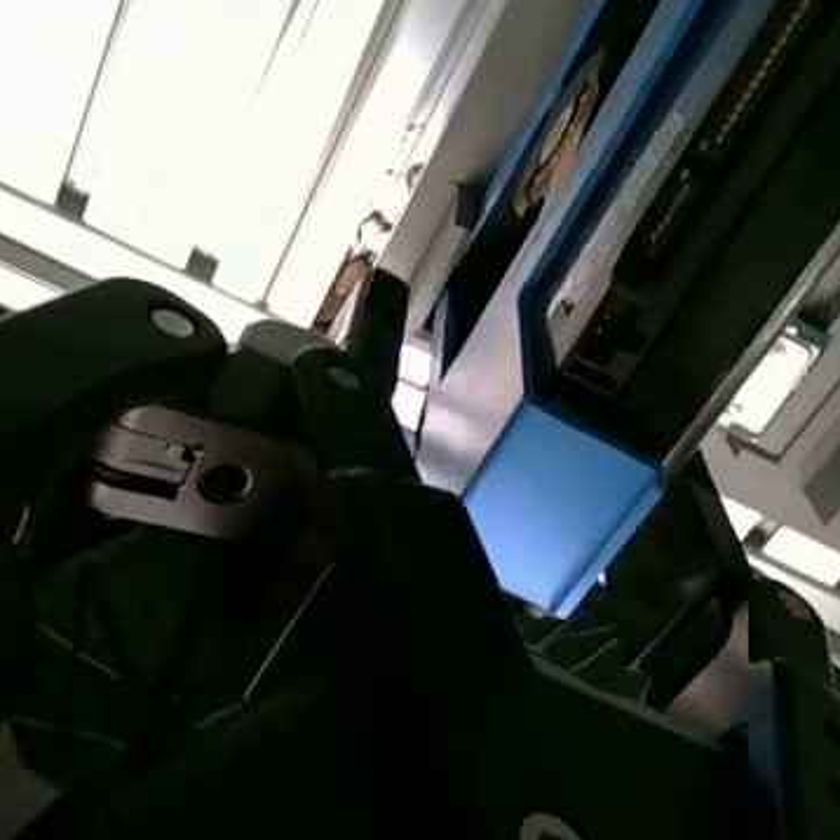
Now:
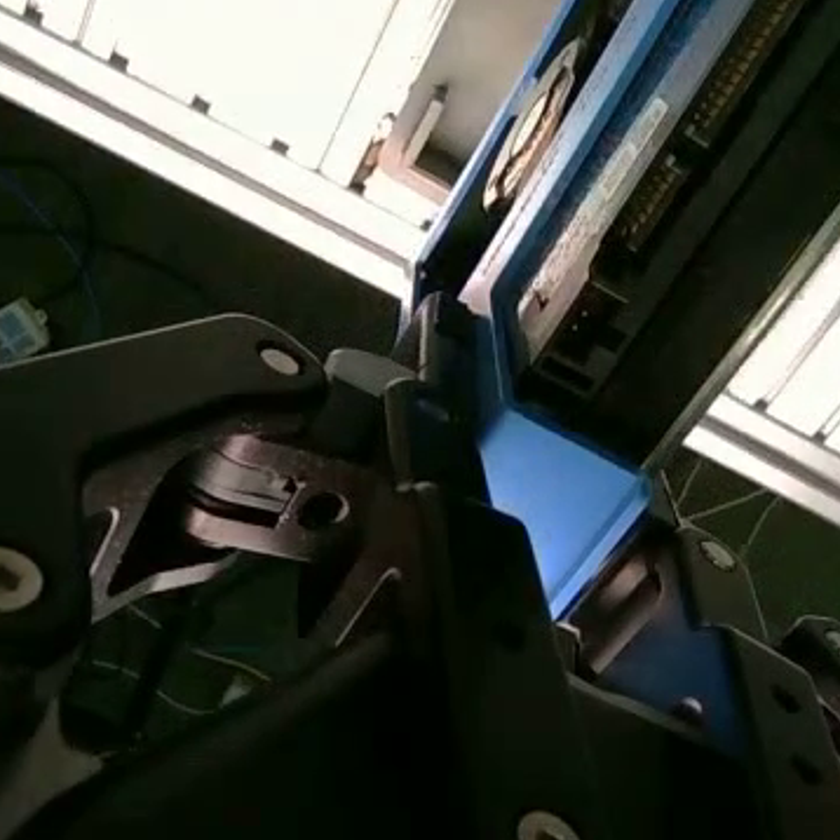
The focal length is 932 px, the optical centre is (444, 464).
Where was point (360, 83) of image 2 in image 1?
[326, 170]
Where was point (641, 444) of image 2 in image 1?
moved
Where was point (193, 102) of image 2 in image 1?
[61, 199]
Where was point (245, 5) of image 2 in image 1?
[133, 47]
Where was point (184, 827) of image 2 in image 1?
on the gripper
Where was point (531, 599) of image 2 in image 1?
on the gripper
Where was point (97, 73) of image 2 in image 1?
out of view
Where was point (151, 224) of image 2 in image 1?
hidden
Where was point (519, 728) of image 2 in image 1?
on the gripper
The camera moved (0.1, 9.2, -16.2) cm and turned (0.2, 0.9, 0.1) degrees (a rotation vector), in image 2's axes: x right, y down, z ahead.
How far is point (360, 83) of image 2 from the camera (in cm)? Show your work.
Same point in image 1: (326, 170)
Lens distortion: small
Corrected for the turn = (326, 170) rotated by (-0.2, -0.9, -0.1) degrees = (311, 173)
Parallax in y = 173 − 83 = 90 px
Pixels from centre = 173 − 464 = -291 px
Depth = (focal length × move down − pixels from centre × move ahead) / parallax = (932 × 9.2 − (-291) × (-16.2)) / 90 = (8574.4 − 4714.2) / 90 = 3860.2 / 90 = 42.9 cm
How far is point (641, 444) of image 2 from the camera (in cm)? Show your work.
Same point in image 1: it moved, so can't triangulate
Estimated depth ≈ 13.1 cm
